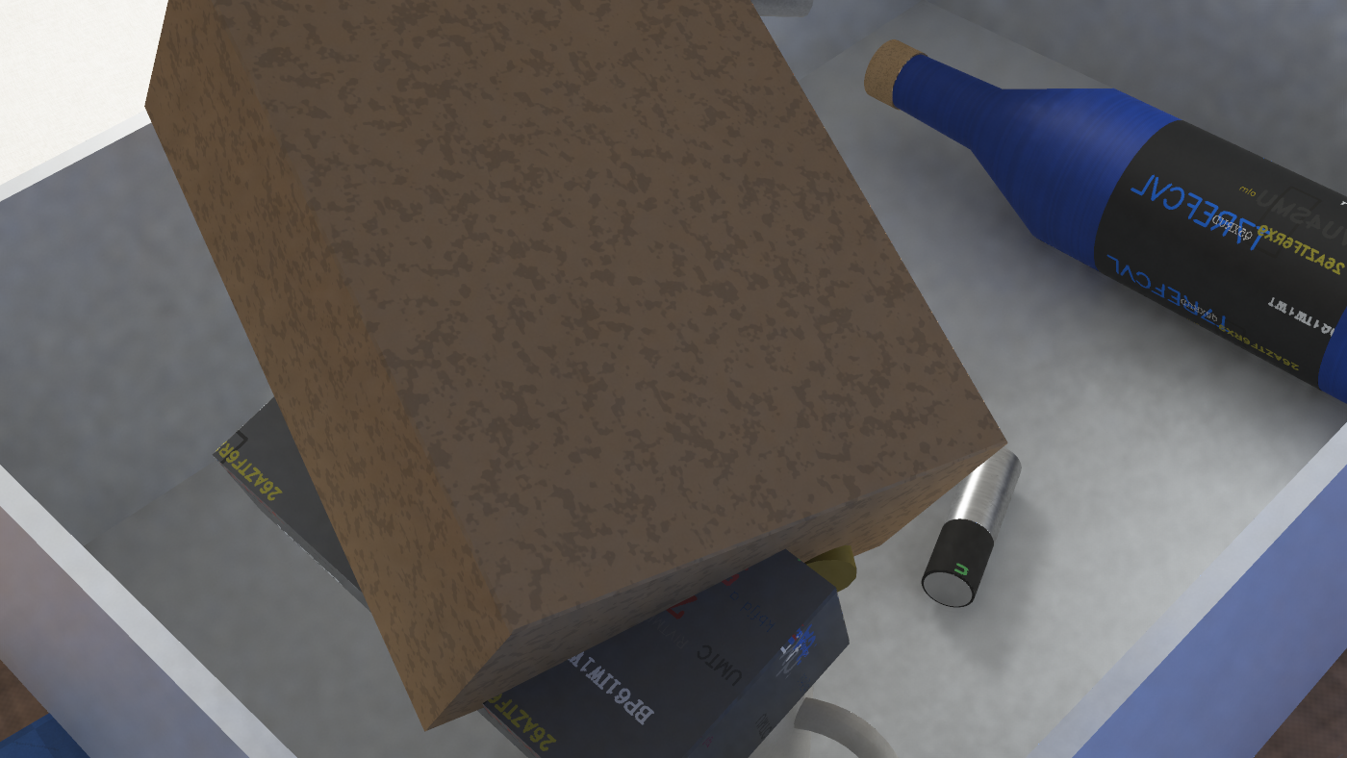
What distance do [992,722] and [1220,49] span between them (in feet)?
1.26

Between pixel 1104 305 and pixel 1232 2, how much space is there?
0.17 metres

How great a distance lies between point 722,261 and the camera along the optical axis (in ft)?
1.57

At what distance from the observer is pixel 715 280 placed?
1.556ft

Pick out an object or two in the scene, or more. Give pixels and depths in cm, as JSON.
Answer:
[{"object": "battery", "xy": [971, 531], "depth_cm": 66.0}]

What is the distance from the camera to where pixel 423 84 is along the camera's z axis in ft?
1.53

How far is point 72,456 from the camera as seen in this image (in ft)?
2.19

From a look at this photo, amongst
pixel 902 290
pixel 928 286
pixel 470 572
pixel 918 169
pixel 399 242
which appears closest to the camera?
pixel 470 572

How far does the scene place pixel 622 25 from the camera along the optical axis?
506 millimetres

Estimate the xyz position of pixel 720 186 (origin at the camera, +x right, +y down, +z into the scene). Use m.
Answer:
(0.013, -0.055, 0.491)

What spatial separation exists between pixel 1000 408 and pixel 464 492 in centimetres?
37.3

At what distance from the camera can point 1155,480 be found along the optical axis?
703 mm

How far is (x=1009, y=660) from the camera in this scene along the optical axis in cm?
64.2

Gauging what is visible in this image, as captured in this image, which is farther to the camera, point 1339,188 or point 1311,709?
point 1339,188

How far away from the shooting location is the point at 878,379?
0.48 meters

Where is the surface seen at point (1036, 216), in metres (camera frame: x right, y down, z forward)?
(0.163, -0.073, 0.772)

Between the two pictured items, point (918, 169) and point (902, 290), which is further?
point (918, 169)

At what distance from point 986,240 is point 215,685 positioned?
47.9 cm
